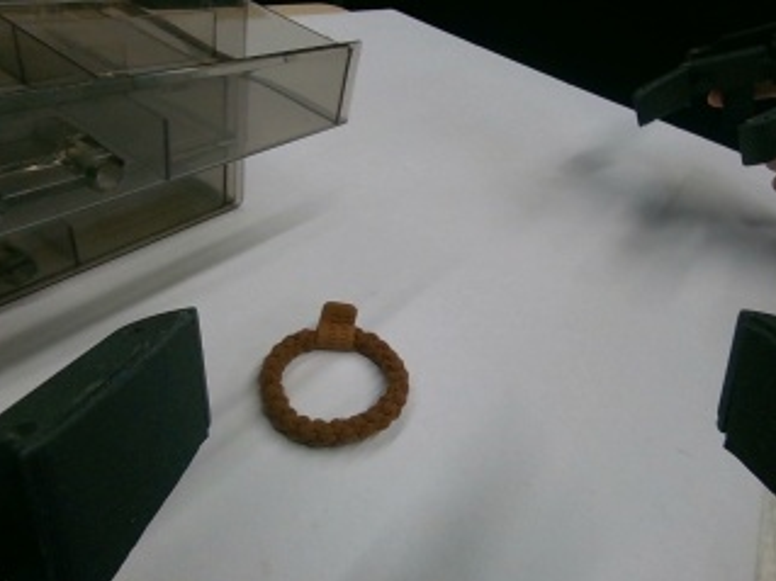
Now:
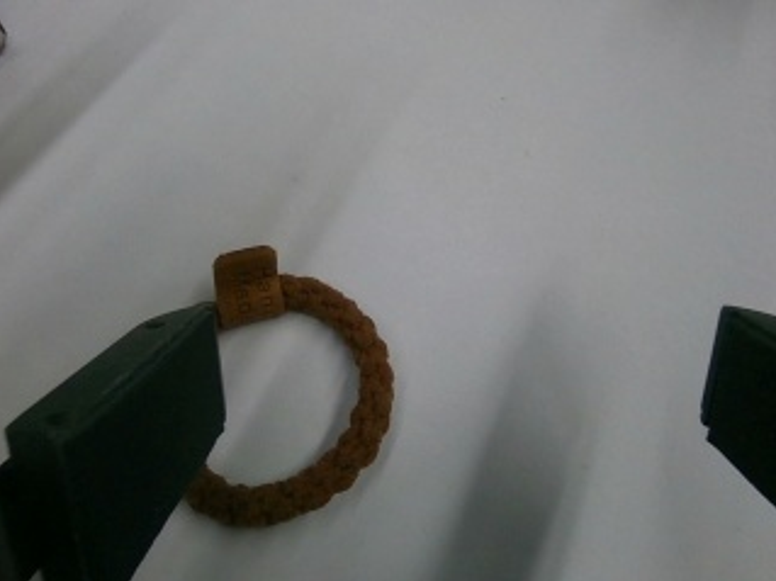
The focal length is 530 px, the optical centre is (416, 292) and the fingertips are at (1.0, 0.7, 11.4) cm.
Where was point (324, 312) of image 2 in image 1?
[376, 351]
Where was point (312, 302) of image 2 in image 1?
[370, 344]
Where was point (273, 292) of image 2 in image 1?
[349, 333]
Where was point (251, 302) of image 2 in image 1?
[336, 334]
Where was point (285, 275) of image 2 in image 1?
[358, 328]
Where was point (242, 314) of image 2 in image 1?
[329, 340]
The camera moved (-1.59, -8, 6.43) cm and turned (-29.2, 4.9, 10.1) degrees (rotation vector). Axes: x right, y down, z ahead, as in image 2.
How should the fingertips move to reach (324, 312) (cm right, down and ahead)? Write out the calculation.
Match in image 1: (376, 351)
Lens distortion: small
Without the rotation = (376, 351) rotated by (29.2, -4.9, -10.1) degrees = (311, 81)
Parallax in y = 81 - 312 = -231 px
Pixels from centre = 81 - 292 = -211 px
Depth = (focal length * move down - pixels from centre * move ahead) / parallax = (530 * (-8) - (-211) * 6.43) / (-231) = (-4240 - (-1356.73)) / (-231) = -2883.27 / (-231) = 12.5 cm
Right of the camera = (x - centre x) * depth / focal length = (324 - 416) * 12.5 / 530 = -2.2 cm
Down from the camera = (y - centre y) * depth / focal length = (312 - 292) * 12.5 / 530 = 0.5 cm
Offset = (right, down, depth) - fingertips = (-2.2, 0.5, 12.5) - (1.0, 0.7, 11.4) = (-3.2, -0.2, 1.1) cm
Between the fingers? maybe
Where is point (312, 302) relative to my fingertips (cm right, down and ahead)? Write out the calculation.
Match in image 1: (370, 344)
Lens distortion: small
Without the rotation = (370, 344) rotated by (29.2, -4.9, -10.1) degrees = (302, 74)
Parallax in y = 74 - 302 = -228 px
Pixels from centre = 74 - 292 = -218 px
Depth = (focal length * move down - pixels from centre * move ahead) / parallax = (530 * (-8) - (-218) * 6.43) / (-228) = (-4240 - (-1401.74)) / (-228) = -2838.26 / (-228) = 12.4 cm
Right of the camera = (x - centre x) * depth / focal length = (312 - 416) * 12.4 / 530 = -2.4 cm
Down from the camera = (y - centre y) * depth / focal length = (302 - 292) * 12.4 / 530 = 0.2 cm
Offset = (right, down, depth) - fingertips = (-2.4, 0.2, 12.4) - (1.0, 0.7, 11.4) = (-3.4, -0.5, 1.0) cm
Between the fingers? maybe
